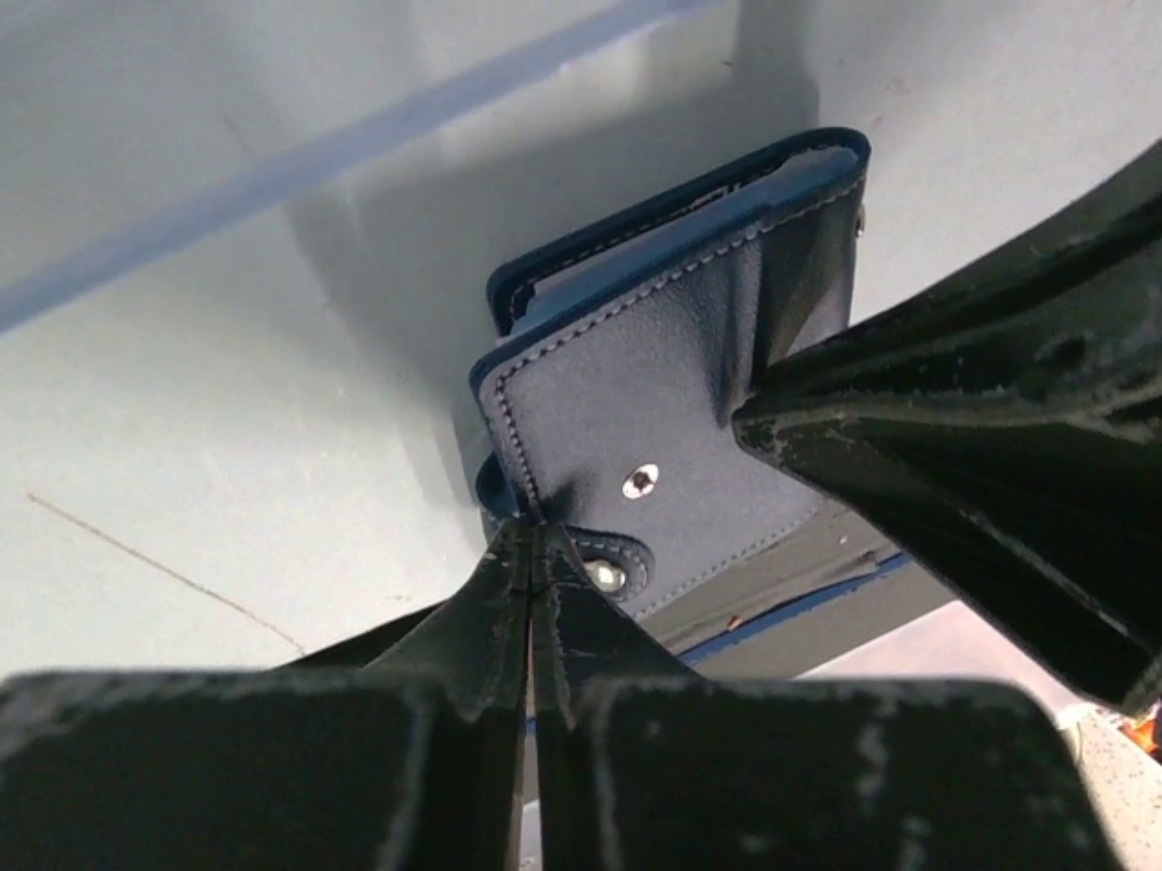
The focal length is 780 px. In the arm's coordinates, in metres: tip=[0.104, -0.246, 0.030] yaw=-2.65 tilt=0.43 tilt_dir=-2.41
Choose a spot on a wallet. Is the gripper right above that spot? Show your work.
Wallet: pixel (667, 300)
Where the gripper would land: (492, 463)
Gap right in the image ≈ 0.027 m
Gap up in the image ≈ 0.044 m
Image right, in the arm's axes = (cos(yaw), sin(yaw)) = (cos(-2.65), sin(-2.65)) = (-0.882, -0.472)
Image up, in the arm's axes = (-sin(yaw), cos(yaw)) = (0.472, -0.882)
Move = gap right × image right + gap up × image up = 0.027 × (-0.882, -0.472) + 0.044 × (0.472, -0.882) = (-0.003, -0.052) m
Target = tip + move = (0.104, -0.246) + (-0.003, -0.052) = (0.101, -0.298) m
Distance to move = √((-0.003)² + (-0.052)²) = 0.052 m
Lined up (within 0.02 m)? 0.052 ≥ 0.02, so no
